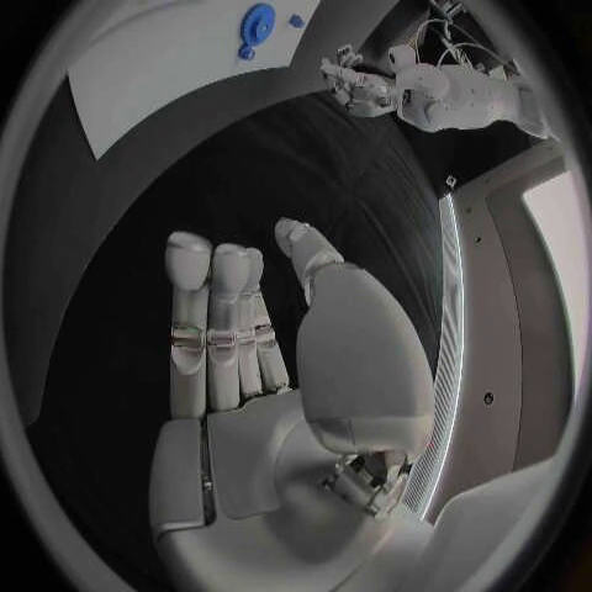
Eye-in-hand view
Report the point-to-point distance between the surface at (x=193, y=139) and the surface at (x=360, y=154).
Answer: 123.5 cm.
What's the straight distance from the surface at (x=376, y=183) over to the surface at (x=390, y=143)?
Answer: 93.0 cm.
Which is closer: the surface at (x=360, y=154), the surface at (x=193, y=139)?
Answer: The surface at (x=193, y=139).
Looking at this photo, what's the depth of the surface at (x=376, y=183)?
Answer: 105.1 cm.
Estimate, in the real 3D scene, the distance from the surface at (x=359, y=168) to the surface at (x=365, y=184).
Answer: 10.6 cm.
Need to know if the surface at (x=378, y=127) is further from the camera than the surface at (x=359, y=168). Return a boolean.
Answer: True
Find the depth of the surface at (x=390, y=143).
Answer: 139.5 cm.
